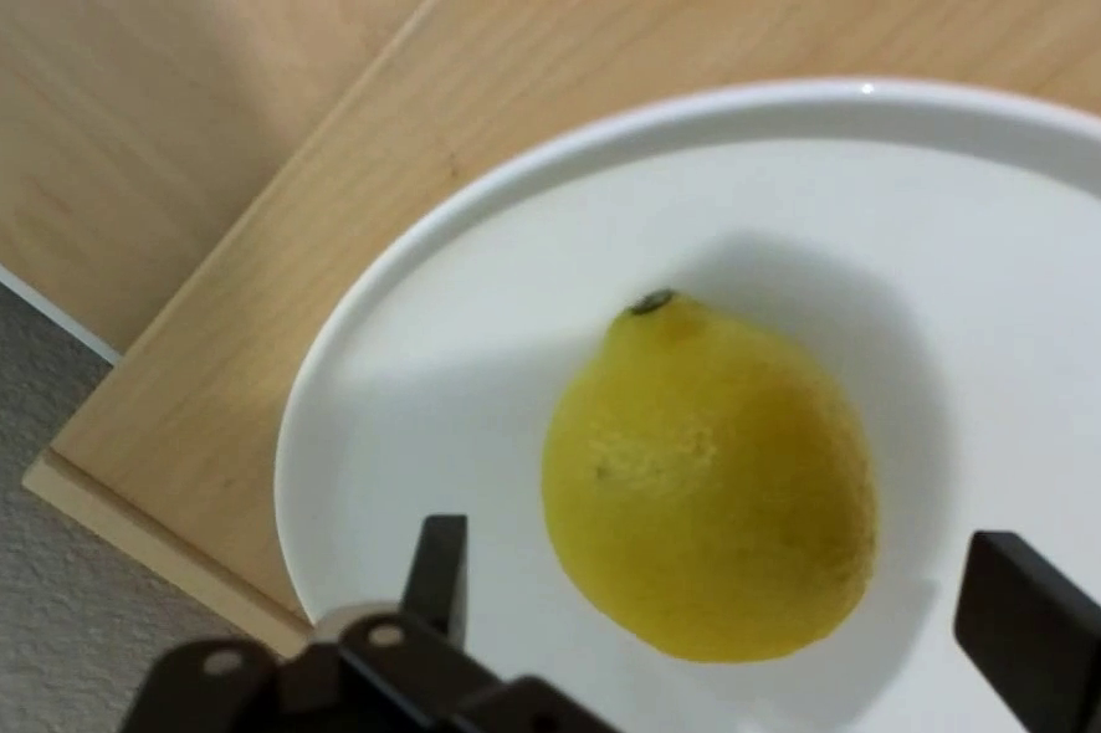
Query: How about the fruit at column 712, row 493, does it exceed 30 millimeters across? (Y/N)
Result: Y
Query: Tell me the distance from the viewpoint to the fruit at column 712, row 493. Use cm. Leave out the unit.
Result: 17.3
